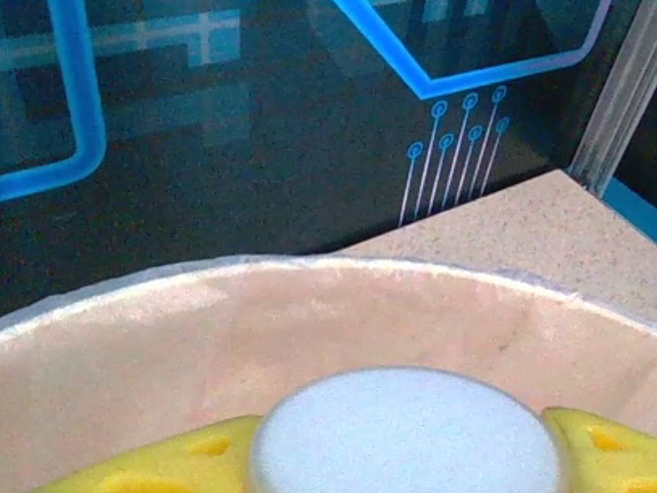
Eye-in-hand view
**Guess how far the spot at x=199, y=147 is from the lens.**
17.0 in

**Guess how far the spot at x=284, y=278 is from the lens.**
5.9 in

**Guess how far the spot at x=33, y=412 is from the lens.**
5.4 in

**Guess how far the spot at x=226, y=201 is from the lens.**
18.8 in

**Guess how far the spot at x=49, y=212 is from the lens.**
16.0 in

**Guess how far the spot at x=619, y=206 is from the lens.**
28.0 in

